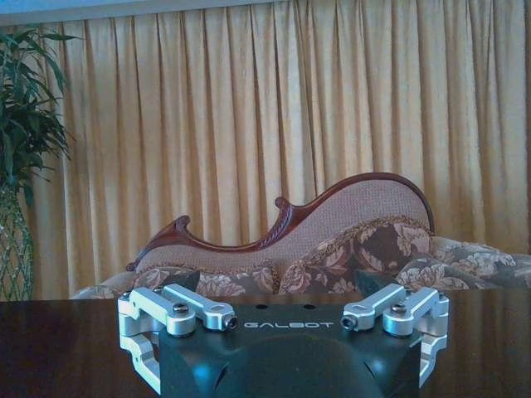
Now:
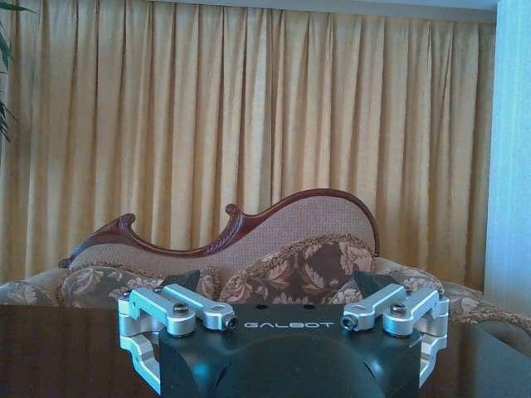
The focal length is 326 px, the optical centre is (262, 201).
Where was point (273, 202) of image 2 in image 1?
[319, 191]
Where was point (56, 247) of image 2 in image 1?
[119, 253]
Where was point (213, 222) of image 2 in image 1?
[261, 217]
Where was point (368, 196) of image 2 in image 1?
[416, 175]
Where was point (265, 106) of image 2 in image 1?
[301, 97]
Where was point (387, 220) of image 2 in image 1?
[438, 199]
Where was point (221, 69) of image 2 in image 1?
[253, 66]
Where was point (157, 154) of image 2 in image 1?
[201, 157]
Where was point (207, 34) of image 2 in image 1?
[236, 34]
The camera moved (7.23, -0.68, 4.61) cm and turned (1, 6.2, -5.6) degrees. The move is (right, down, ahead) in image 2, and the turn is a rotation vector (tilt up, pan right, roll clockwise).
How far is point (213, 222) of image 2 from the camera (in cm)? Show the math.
Match in image 1: (261, 217)
Lens distortion: small
Corrected for the turn = (261, 217) rotated by (-1, -6.2, 5.6) degrees = (224, 221)
Parallax in x = 224 - 213 = 11 px
Pixels from centre = 224 - 262 = -38 px
Depth = (focal length * move right - pixels from centre * move ahead) / parallax = (326 * 7.23 - (-38) * 4.61) / 11 = (2356.98 - (-175.18)) / 11 = 2532.16 / 11 = 230.2 cm
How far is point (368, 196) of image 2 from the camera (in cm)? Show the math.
Match in image 1: (416, 175)
Lens distortion: small
Corrected for the turn = (416, 175) rotated by (-1, -6.2, 5.6) degrees = (376, 195)
Parallax in x = 376 - 368 = 8 px, too small to triangulate
Depth ~ 231.6 cm
